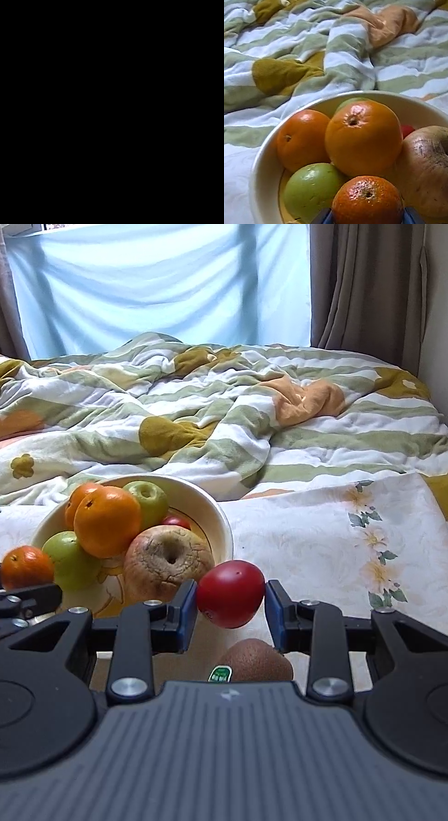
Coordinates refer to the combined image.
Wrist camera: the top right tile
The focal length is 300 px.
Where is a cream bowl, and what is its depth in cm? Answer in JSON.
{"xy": [260, 183], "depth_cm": 23.4}
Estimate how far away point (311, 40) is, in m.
0.76
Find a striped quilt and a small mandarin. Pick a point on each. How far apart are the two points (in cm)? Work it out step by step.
Striped quilt: pixel (249, 59), depth ~ 63.2 cm
Small mandarin: pixel (367, 210), depth ~ 12.3 cm
Offset in the image plane ~ 35.9 cm
Depth offset = 63.2 - 12.3 = 50.9 cm
Distance = sqrt(offset in the image plane**2 + depth offset**2) = sqrt(35.9**2 + 50.9**2) = 62.3 cm
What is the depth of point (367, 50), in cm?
71.6
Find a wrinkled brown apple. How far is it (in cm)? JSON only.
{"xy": [442, 171], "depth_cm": 19.8}
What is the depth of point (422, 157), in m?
0.20
